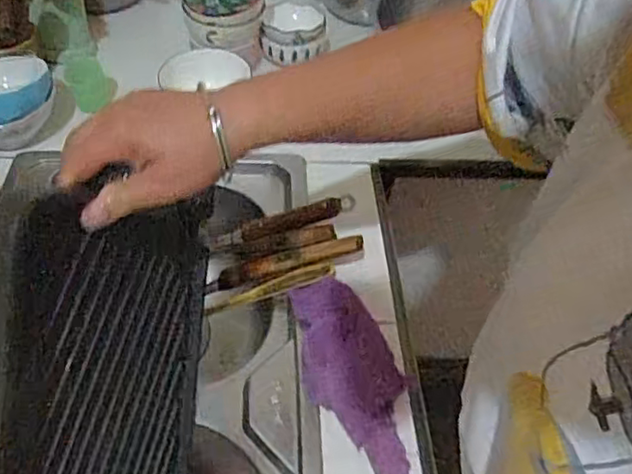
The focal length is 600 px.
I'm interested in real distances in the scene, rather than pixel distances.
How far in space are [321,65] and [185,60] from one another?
49.4 centimetres

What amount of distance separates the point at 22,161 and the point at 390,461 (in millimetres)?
589

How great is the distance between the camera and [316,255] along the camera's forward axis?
0.68 metres

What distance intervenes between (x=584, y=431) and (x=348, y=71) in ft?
0.82

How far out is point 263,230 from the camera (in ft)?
2.38

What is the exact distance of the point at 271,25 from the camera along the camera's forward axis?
2.961ft

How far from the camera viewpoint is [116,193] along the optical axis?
0.36 m

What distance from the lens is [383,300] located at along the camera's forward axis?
0.69 meters

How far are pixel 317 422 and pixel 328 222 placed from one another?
21.8 centimetres

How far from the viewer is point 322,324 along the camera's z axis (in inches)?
25.39

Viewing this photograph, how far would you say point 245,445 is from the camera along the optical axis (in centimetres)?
59.3

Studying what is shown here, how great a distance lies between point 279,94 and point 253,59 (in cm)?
57.5

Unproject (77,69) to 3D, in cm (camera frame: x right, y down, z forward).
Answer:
(-37.1, -26.1, 87.5)

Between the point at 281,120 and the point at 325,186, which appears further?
the point at 325,186

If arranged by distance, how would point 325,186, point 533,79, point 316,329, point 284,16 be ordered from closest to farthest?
point 533,79 → point 316,329 → point 325,186 → point 284,16

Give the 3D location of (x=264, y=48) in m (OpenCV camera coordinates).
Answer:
(-0.081, -0.297, 0.924)

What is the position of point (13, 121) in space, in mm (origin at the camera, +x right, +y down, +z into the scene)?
(-397, -151, 732)

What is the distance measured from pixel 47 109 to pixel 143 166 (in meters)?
0.48

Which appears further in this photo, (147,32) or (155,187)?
(147,32)

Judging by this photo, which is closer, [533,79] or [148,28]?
[533,79]

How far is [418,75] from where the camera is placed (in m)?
0.42

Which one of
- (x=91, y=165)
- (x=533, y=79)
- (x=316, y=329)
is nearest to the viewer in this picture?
(x=91, y=165)

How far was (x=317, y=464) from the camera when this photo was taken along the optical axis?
57.6cm
